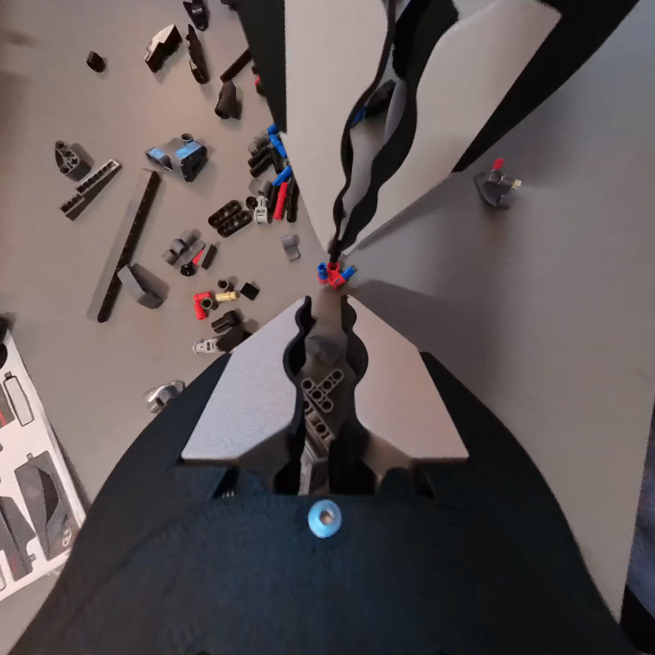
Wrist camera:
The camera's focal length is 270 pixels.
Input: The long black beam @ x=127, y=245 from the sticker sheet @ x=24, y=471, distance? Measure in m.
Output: Around 0.149 m, point to point.
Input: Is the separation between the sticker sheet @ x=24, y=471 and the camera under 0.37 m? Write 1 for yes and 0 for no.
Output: 1
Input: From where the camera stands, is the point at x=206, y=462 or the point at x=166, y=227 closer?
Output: It's the point at x=206, y=462.
